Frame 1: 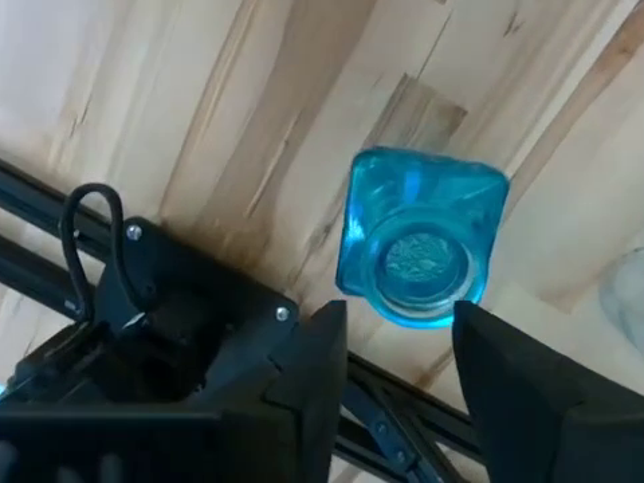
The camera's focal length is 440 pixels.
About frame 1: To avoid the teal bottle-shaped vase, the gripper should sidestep left.
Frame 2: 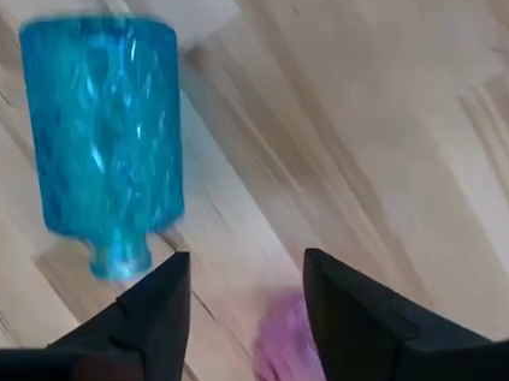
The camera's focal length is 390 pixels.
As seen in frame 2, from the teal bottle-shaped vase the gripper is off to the right.
